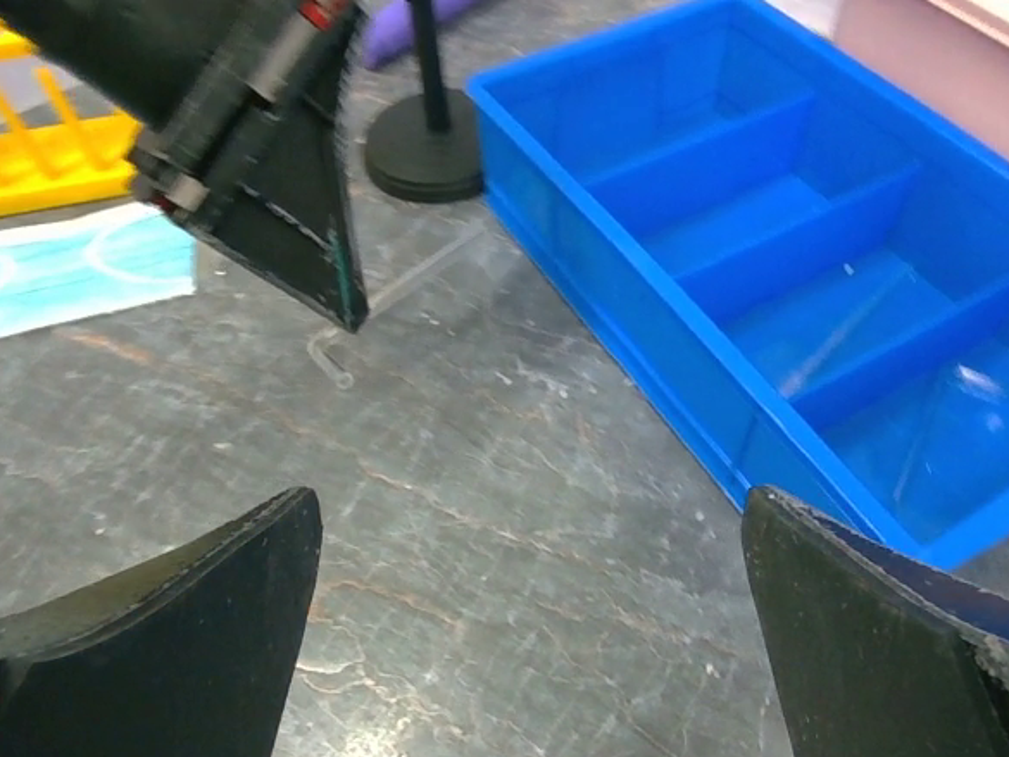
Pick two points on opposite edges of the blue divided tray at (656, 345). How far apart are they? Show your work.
Physical size ≈ 21.9 cm
Opposite edges: (703, 465), (936, 114)
Size in the image = √((936 - 703)² + (465 - 114)²) = 421 px
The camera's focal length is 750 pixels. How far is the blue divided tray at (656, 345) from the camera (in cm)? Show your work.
Distance = focal length × physical size / size in the image = 750 × 21.9 / 421 = 39.0 cm
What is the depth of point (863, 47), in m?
0.413
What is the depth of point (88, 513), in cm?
36.5
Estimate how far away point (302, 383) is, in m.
0.406
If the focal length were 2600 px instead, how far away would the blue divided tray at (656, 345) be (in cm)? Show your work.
Distance = focal length × physical size / size in the image = 2600 × 21.9 / 421 = 135.2 cm
